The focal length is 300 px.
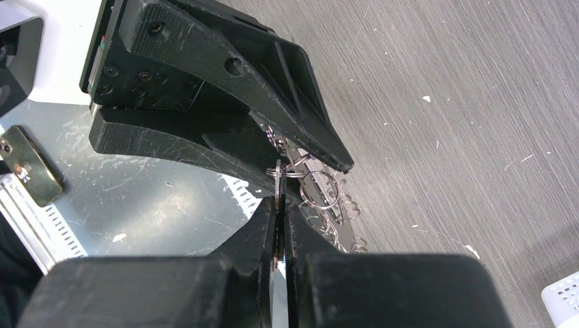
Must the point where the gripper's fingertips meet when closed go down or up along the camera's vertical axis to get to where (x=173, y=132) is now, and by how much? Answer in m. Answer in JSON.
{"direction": "up", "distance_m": 0.035}

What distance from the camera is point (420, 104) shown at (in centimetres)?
40.2

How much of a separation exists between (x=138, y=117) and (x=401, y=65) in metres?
0.36

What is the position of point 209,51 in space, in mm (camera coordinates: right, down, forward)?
(-31, -47, 119)

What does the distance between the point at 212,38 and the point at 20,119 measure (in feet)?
2.02

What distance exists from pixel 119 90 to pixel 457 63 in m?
0.40

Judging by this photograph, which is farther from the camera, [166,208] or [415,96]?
[166,208]

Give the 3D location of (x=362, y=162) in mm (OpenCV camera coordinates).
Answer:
(112, -7, 434)

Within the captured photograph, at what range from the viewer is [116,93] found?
13.2 centimetres

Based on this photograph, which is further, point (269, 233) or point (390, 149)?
point (390, 149)

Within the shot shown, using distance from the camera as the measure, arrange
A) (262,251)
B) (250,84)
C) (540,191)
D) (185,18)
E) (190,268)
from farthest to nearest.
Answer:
1. (540,191)
2. (250,84)
3. (185,18)
4. (262,251)
5. (190,268)

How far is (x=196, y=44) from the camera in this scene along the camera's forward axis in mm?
116

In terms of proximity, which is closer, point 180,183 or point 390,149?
point 390,149

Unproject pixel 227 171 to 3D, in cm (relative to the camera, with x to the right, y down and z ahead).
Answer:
(-3.2, 0.2, 16.1)

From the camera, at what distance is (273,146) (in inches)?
7.22

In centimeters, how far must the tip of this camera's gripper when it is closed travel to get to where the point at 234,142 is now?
4.4

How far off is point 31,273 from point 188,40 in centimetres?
85.5

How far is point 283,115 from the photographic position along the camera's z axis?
0.14m

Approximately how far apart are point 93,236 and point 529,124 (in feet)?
2.39

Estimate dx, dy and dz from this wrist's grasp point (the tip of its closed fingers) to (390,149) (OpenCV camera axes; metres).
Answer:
(0.152, -0.044, 0.273)

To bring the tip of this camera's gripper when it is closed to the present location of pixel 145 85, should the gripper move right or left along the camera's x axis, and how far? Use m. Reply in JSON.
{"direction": "left", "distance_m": 0.063}

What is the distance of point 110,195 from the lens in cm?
52.7

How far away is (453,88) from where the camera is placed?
0.39 metres

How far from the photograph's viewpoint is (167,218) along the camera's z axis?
0.52 metres

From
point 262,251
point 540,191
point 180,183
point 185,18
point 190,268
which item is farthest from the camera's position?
point 180,183

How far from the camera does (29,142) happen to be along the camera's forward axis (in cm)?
52.8

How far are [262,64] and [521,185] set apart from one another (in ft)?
1.38
